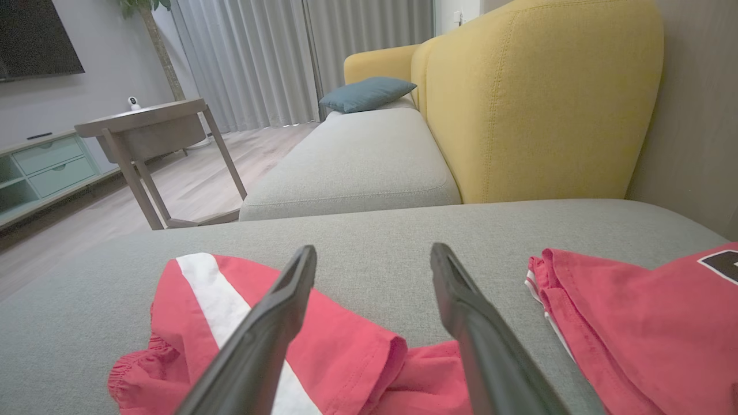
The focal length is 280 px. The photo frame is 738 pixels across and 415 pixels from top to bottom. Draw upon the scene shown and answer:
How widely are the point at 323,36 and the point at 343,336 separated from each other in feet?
12.554

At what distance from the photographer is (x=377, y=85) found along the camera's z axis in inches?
67.02

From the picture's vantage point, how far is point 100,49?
2.357 meters

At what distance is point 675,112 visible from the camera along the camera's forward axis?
447 millimetres

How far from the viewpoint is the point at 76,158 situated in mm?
1866

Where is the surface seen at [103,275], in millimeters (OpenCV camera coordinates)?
(-412, 70, 426)

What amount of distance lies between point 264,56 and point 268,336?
161.62 inches

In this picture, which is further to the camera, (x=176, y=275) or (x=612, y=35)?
(x=612, y=35)

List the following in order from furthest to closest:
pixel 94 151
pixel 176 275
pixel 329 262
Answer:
pixel 94 151 → pixel 329 262 → pixel 176 275

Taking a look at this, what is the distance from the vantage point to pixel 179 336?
0.717 ft

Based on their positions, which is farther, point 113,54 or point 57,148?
point 113,54

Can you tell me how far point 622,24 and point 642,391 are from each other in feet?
1.765

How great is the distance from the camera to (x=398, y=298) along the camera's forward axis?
293 millimetres

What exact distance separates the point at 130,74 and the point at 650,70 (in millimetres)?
3756

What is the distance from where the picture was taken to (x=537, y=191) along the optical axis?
0.554 meters

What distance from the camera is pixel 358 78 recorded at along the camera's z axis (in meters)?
2.625

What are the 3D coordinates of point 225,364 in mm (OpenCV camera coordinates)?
(-31, 29, 61)
